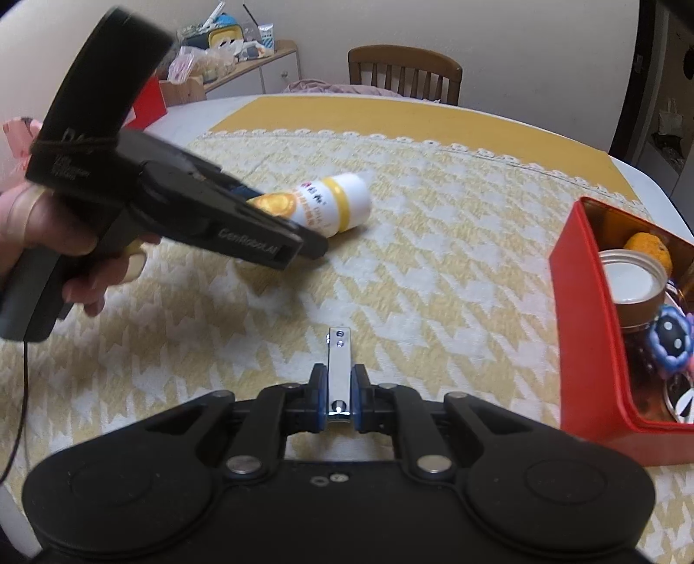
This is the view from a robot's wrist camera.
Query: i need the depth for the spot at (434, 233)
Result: 25.9cm
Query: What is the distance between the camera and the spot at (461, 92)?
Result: 95.2cm
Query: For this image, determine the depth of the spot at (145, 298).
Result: 23.4cm
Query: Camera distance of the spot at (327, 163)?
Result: 34.3cm
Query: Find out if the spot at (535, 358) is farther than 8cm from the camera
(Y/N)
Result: Y
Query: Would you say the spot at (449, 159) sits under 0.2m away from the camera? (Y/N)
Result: N
